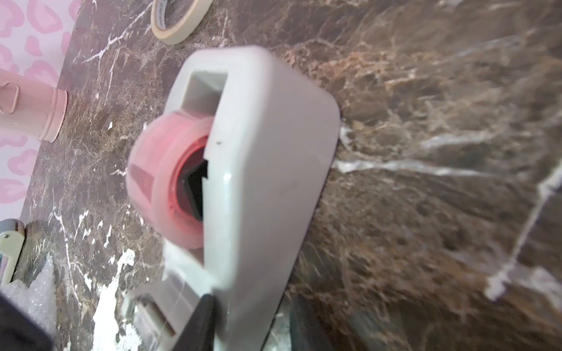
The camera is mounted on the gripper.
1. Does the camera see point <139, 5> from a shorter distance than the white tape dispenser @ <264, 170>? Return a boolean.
false
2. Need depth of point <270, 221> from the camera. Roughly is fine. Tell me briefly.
9 cm from the camera.
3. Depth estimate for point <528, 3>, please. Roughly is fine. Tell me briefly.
8 cm.
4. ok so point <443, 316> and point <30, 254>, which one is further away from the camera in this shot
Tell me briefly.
Point <30, 254>, by depth.
